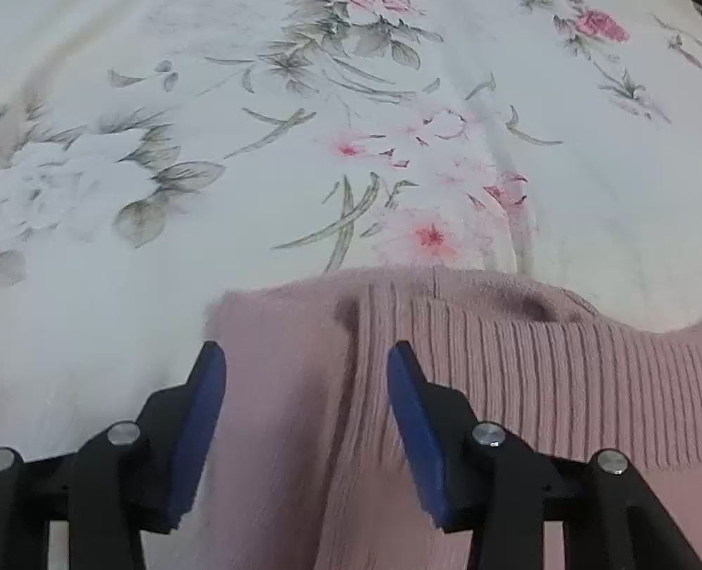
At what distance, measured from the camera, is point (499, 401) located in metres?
0.174

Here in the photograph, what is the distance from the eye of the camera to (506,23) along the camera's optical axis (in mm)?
391

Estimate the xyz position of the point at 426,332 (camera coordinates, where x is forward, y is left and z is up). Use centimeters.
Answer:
(18.3, -3.3, -2.1)

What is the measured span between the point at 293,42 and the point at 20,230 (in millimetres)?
257

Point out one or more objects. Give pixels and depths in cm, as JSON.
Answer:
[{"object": "pink sweater", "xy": [552, 420], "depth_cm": 17.1}, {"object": "flowered bed", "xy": [164, 82], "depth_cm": 27.2}]

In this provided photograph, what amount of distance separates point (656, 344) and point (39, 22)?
0.594 m

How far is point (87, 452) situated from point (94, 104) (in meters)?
0.281

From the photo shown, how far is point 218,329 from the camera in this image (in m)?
0.166

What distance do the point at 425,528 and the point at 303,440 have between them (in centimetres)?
5.9

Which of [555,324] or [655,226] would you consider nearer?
[555,324]

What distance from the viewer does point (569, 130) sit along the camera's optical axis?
30.6 centimetres

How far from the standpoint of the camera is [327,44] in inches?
12.66

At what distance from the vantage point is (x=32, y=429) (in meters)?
0.134

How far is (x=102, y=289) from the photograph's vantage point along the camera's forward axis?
18.0 centimetres

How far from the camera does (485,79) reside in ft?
1.062

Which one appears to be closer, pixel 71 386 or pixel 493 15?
pixel 71 386

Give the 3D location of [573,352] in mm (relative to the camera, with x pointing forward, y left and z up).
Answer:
(187, -107, -34)

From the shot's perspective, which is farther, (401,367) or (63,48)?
(63,48)
